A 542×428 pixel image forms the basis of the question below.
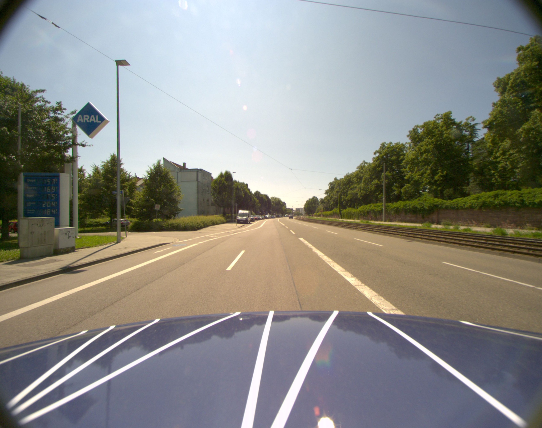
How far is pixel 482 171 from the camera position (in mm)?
23330

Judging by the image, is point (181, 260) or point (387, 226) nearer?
point (181, 260)

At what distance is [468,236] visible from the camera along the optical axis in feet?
44.4

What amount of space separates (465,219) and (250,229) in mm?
22863

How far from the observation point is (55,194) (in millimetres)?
8823

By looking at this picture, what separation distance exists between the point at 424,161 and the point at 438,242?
22.2 metres

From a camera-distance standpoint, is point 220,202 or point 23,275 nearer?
point 23,275

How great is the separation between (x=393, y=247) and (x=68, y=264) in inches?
513

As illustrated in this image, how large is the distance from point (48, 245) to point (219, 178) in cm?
3212

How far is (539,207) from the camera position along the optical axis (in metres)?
14.2

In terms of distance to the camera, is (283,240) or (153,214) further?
(153,214)

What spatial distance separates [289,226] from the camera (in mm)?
24498

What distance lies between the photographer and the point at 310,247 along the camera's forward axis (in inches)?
370

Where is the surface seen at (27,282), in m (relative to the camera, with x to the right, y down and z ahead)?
(-6.24, 1.69, 4.87)

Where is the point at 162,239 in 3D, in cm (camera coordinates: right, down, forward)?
(-812, 174, 1409)

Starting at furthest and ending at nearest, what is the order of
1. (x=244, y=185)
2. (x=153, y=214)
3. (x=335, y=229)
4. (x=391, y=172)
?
(x=244, y=185), (x=391, y=172), (x=153, y=214), (x=335, y=229)

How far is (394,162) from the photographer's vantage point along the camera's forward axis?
1415 inches

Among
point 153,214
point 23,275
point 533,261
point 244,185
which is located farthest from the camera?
point 244,185

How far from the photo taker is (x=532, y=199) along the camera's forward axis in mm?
14506

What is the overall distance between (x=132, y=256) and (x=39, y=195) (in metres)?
5.45

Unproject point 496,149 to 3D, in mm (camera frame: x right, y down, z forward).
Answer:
(25302, -7547, 21463)

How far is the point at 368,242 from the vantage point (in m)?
10.9

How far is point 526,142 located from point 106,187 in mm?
44312
